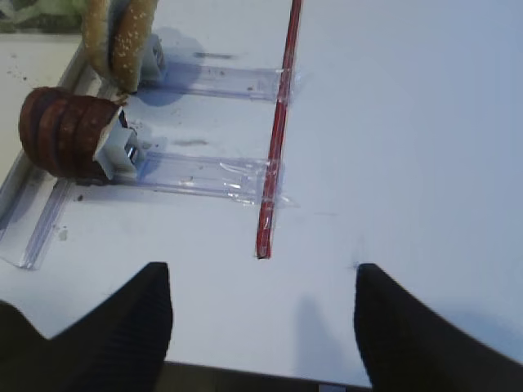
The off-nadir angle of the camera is 29°.
